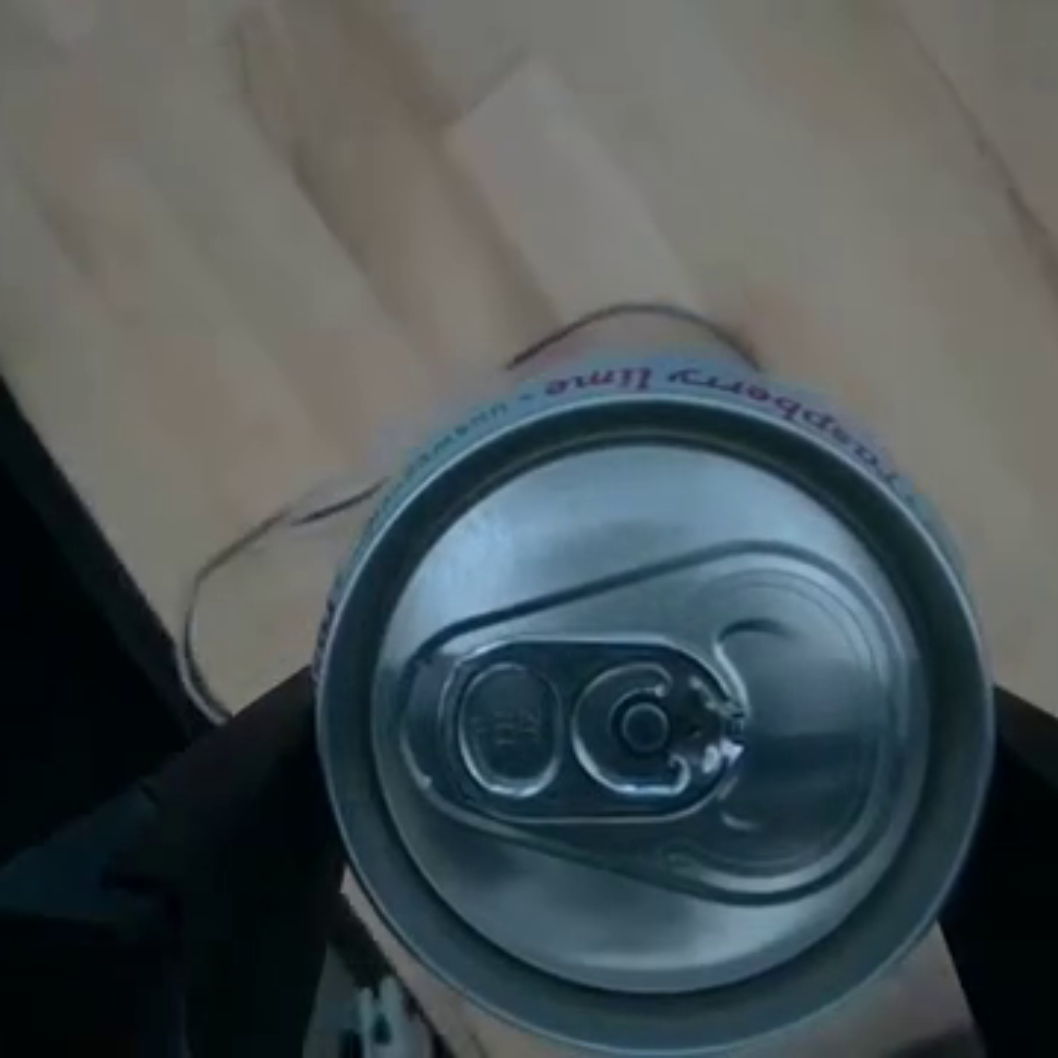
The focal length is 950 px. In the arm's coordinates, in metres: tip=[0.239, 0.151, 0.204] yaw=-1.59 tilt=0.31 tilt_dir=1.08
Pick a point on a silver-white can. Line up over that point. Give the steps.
Silver-white can: pixel (648, 721)
Where the gripper would land: (611, 695)
Gap right in the picture ≈ 0.008 m
Gap up in the picture ≈ 0.010 m (measured parallel to the ground, though from here the point appears below the landing spot)
Picture right, in the arm's axes = (cos(yaw), sin(yaw)) = (cos(-1.59), sin(-1.59)) = (-0.019, -1.000)
Picture up, in the arm's axes = (-sin(yaw), cos(yaw)) = (1.000, -0.019)
Move = gap right · picture right + gap up · picture up = 0.008 · (-0.019, -1.000) + 0.010 · (1.000, -0.019) = (0.010, -0.008) m
New position = tip + move = (0.239, 0.151) + (0.010, -0.008) = (0.249, 0.143) m
Length of the move = √(0.010² + (-0.008)²) = 0.013 m
Lined up to begin with (within 0.02 m)? 0.013 < 0.02, so yes
